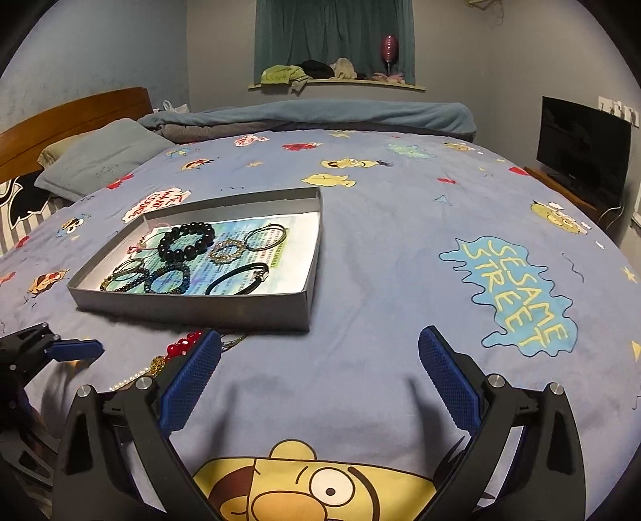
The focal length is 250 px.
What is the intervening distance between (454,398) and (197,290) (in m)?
0.214

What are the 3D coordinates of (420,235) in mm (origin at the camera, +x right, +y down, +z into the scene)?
(115, -31, 258)

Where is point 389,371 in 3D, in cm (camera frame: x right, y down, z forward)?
(4.3, 6.6, 13.5)

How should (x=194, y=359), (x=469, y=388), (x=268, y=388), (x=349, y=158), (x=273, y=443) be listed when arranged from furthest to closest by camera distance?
(x=349, y=158)
(x=268, y=388)
(x=273, y=443)
(x=194, y=359)
(x=469, y=388)

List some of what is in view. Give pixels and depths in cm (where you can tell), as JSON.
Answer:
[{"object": "black bead bracelet", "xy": [186, 241]}, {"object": "dark monitor", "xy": [581, 148]}, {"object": "blue cartoon-print sheet", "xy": [401, 261], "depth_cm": 22.2}, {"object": "shallow grey box", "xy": [224, 311], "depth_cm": 15.5}, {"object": "rolled blanket", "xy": [321, 114], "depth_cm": 101.0}]

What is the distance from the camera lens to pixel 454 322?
161 mm

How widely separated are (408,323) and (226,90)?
255.8cm

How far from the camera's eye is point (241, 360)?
0.478ft

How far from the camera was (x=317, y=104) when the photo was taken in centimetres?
101.1

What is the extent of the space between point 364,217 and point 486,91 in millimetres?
2546

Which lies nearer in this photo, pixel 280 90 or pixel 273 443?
pixel 273 443

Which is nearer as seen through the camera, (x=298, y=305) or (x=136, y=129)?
(x=298, y=305)

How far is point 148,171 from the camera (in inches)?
26.45

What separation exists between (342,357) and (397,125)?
3.654ft

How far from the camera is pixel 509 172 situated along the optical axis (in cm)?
50.1

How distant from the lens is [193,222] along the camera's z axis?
30.8cm

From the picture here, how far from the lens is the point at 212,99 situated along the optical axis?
6.177 feet

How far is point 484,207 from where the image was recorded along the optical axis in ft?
1.036
